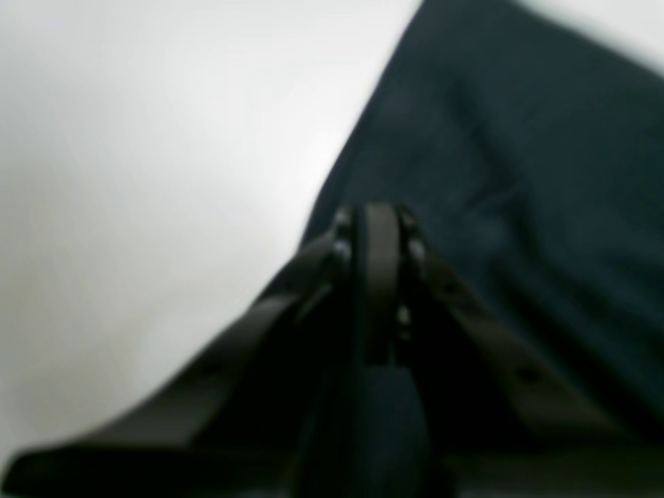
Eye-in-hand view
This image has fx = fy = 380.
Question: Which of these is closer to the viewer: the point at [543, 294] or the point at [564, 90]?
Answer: the point at [543, 294]

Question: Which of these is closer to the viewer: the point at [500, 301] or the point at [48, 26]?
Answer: the point at [500, 301]

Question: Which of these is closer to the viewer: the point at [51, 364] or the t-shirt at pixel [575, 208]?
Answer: the point at [51, 364]

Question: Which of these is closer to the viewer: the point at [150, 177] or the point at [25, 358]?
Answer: the point at [25, 358]

